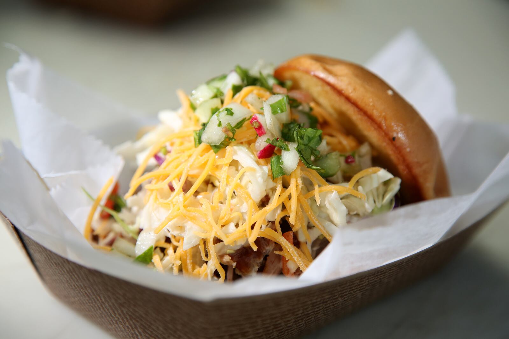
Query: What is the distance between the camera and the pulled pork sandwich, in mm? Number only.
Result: 209
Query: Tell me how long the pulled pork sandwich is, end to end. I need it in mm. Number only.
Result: 125
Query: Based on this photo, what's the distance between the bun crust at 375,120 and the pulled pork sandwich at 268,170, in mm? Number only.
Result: 46
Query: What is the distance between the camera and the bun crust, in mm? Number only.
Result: 225
